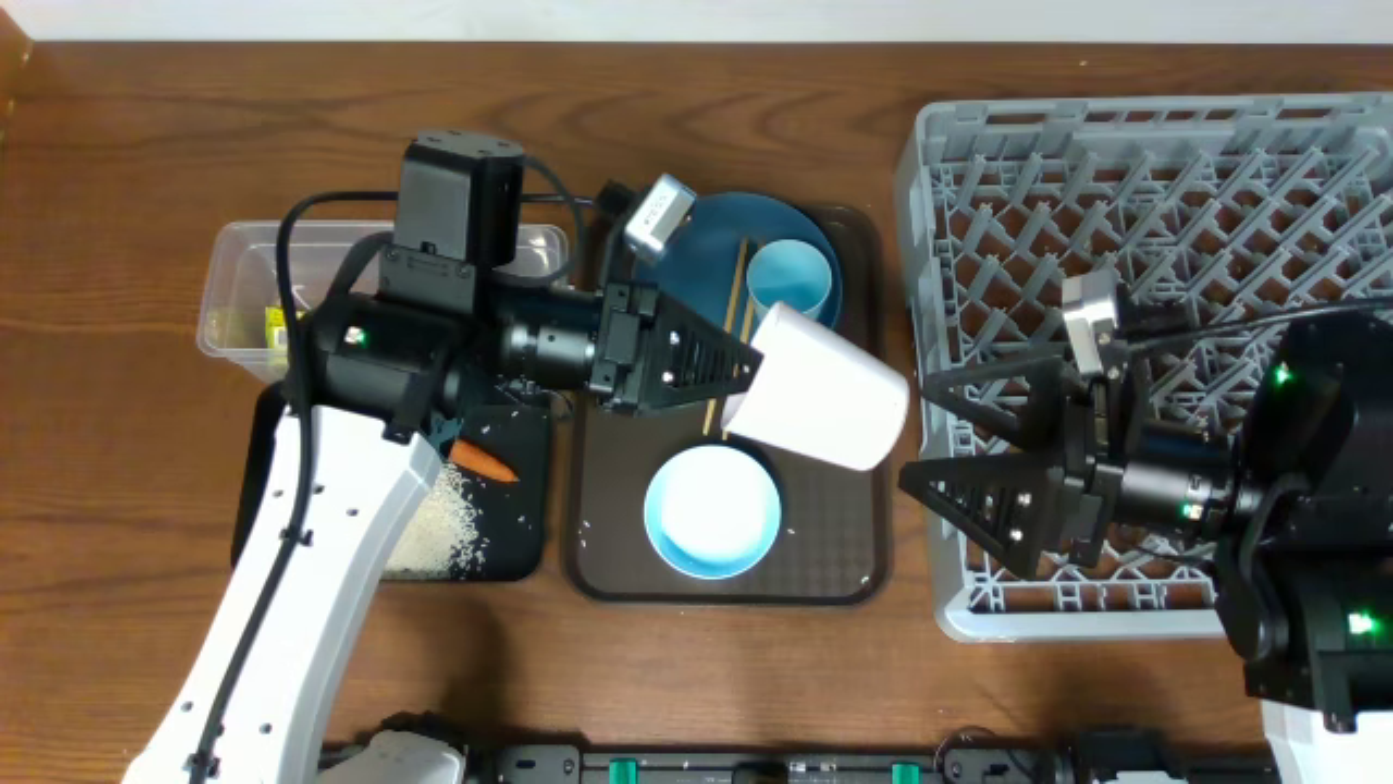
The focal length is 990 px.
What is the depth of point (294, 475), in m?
0.433
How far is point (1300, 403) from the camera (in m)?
0.438
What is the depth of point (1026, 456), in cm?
47.5
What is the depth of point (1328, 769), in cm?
41.7
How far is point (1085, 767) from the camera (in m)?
0.683
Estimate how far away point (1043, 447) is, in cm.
58.5
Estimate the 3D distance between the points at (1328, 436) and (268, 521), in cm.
45.8
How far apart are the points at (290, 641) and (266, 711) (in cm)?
2.8
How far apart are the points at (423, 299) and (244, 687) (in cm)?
20.0
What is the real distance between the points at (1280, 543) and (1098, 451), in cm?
9.2
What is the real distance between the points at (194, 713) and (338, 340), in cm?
16.7
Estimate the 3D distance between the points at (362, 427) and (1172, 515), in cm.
39.1
